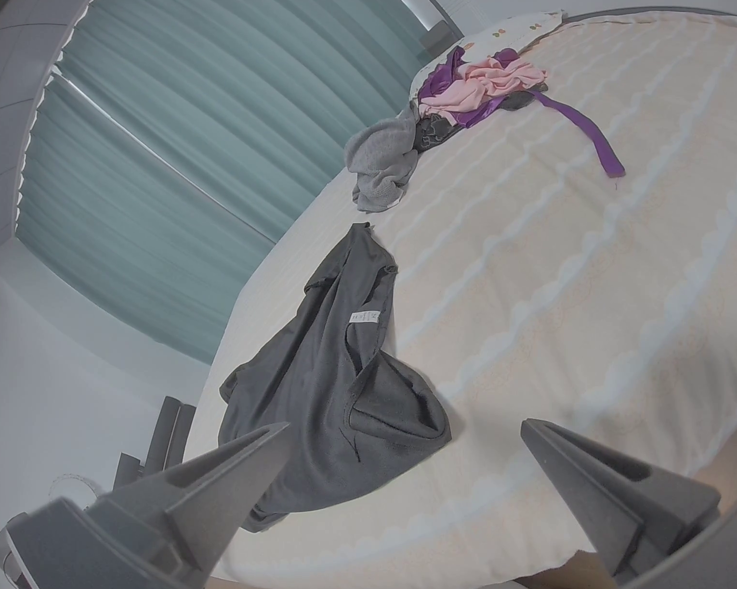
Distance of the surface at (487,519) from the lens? 4.0 inches
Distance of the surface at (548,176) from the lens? 7.8 inches
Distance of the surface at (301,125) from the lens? 53.7 inches
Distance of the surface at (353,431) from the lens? 8.4 inches
